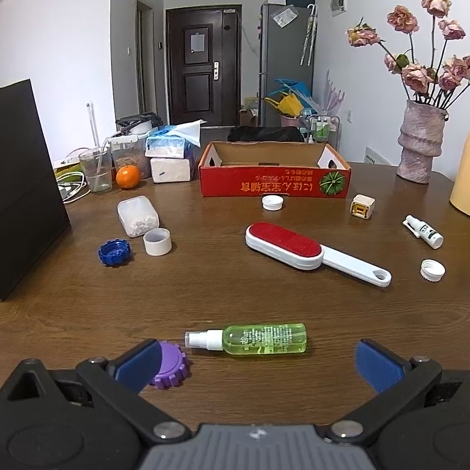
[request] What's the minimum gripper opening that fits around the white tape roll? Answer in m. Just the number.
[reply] 0.045
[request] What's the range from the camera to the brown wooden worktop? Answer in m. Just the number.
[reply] 0.415
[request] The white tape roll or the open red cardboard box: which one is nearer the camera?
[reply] white tape roll
